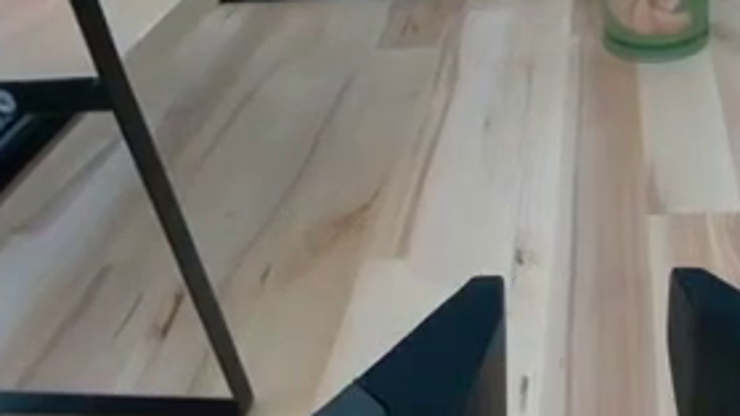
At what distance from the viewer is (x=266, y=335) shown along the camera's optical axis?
0.38m

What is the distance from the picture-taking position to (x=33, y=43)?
289 millimetres

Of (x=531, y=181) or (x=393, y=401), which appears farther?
(x=531, y=181)

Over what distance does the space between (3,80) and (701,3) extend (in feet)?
1.25

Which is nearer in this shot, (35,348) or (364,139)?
(35,348)

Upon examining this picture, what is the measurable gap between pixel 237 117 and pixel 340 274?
17.4cm

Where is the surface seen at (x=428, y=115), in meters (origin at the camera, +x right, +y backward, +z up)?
(0.035, -0.498, 0.054)

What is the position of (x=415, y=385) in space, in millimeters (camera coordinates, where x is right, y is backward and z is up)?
(4, -74, -15)

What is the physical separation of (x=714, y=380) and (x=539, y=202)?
1.090 ft

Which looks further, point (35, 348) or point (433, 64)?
point (433, 64)

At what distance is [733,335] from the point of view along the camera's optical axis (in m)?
0.08

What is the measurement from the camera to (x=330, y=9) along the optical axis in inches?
25.35

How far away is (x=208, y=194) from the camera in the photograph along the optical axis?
0.48 metres

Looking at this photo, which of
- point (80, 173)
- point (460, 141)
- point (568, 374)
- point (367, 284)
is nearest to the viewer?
point (568, 374)

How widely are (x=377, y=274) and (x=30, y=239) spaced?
0.19 meters

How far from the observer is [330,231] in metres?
0.43

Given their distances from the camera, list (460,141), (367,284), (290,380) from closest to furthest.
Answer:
(290,380) → (367,284) → (460,141)

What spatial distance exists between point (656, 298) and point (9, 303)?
29.7 cm

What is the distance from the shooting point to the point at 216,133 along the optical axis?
52.7 centimetres

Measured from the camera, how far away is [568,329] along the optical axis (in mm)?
343

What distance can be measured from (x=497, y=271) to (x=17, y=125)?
0.32 meters

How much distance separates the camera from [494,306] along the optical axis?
0.307ft

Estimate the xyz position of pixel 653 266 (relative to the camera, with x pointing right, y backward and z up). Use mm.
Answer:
(124, -362, -26)
